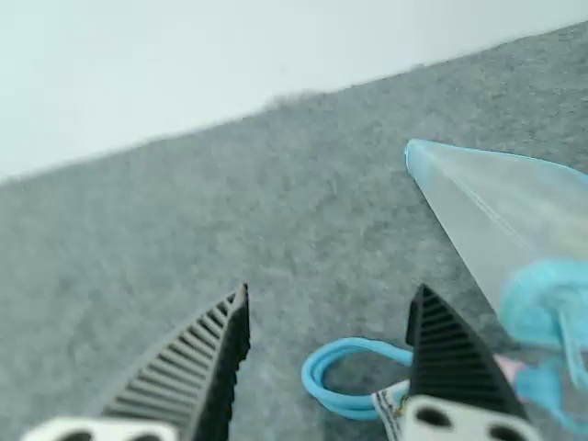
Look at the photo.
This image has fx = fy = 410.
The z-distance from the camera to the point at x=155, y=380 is 8.6 centimetres.
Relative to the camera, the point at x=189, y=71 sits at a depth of 43.3 centimetres.
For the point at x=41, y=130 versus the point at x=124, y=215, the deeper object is the point at x=41, y=130.
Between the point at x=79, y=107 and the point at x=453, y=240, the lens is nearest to the point at x=453, y=240.
